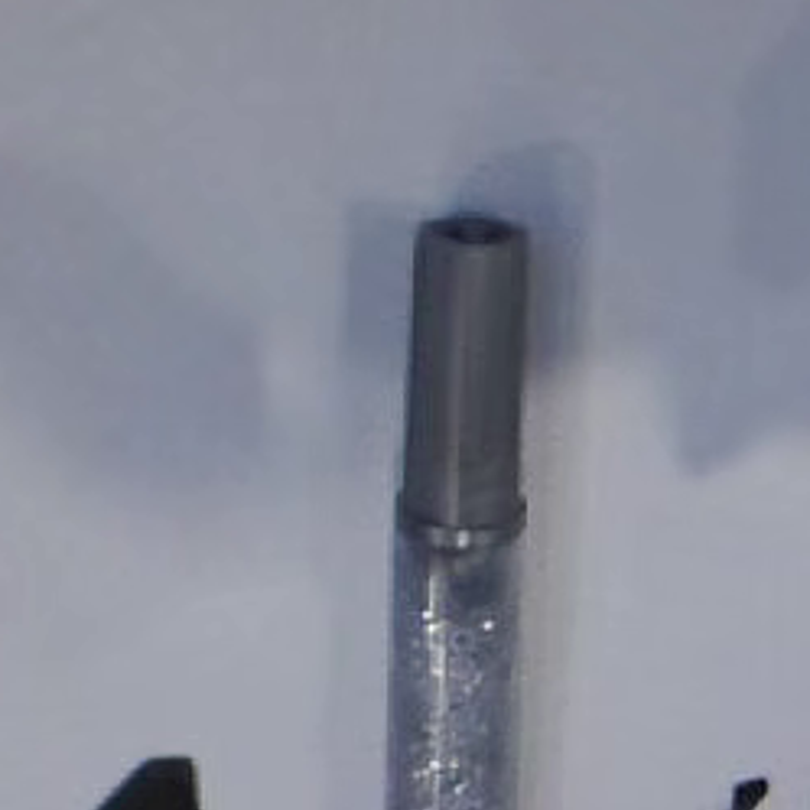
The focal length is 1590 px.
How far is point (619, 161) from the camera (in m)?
0.161
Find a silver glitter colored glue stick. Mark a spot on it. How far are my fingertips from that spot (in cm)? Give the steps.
Where the fingertips would meet: pixel (502, 798), depth ≈ 12.1 cm
Silver glitter colored glue stick: pixel (457, 717), depth ≈ 17.5 cm
Forward = object depth - fingertip depth = 17.5 - 12.1 = 5.4 cm
Right of the fingertips ≈ -0.5 cm
Down from the fingertips ≈ 0.2 cm
Distance = √(forward² + right² + down²) = √(5.4² + (-0.5)² + 0.2²) = 5.4 cm
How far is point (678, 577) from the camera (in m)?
0.177
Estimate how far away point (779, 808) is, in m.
0.187
